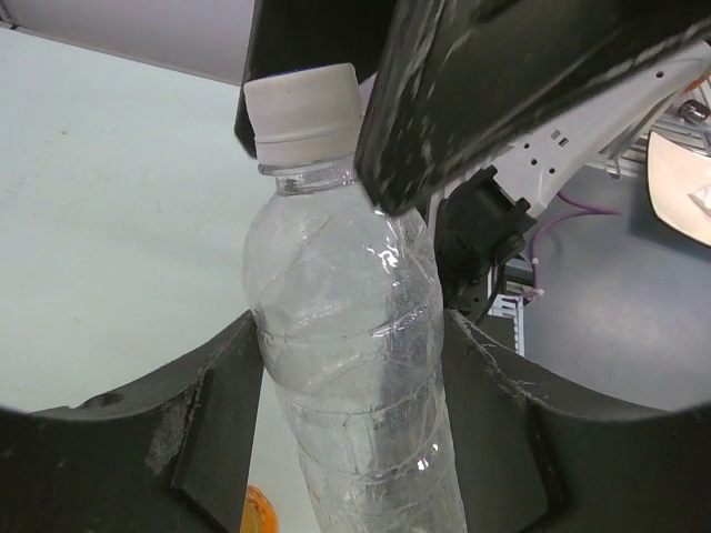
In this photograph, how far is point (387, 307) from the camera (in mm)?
118

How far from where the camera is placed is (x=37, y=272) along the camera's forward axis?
0.46 m

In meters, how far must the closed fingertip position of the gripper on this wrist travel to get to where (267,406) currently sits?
0.32

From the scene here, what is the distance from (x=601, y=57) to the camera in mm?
68

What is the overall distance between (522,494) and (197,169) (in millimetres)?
575

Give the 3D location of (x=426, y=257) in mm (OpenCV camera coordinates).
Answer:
(20, -4, 132)

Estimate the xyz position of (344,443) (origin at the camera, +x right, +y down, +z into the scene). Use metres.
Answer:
(-0.004, 0.053, 0.131)

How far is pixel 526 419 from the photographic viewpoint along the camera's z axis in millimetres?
75

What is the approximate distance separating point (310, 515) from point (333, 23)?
0.39 meters

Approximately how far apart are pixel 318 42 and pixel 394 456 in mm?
145

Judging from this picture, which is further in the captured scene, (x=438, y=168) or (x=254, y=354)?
(x=254, y=354)

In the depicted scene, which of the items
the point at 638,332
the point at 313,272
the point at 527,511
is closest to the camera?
the point at 527,511

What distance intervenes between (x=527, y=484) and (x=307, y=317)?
0.06 metres

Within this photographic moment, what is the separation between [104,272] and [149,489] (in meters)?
0.48

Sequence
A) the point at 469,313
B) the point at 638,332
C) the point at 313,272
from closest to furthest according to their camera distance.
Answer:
the point at 313,272 < the point at 469,313 < the point at 638,332

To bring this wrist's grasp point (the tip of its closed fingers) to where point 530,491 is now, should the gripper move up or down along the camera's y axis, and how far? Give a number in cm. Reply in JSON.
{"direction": "down", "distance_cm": 2.0}

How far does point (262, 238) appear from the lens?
0.12 m

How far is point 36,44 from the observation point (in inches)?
25.23

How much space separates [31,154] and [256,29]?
0.55 m

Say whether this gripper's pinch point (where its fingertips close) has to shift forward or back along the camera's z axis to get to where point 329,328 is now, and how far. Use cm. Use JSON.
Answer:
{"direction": "back", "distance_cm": 3.3}

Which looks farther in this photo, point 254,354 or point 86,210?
point 86,210

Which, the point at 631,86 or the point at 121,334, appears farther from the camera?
the point at 121,334

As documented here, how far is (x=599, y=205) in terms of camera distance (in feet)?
2.16

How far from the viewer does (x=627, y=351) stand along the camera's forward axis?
1.753 feet

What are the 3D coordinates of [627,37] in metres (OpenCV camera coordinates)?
(0.042, -0.036, 0.067)

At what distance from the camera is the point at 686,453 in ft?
0.14

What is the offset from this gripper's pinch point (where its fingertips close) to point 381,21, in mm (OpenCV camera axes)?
(10, -112, 15)
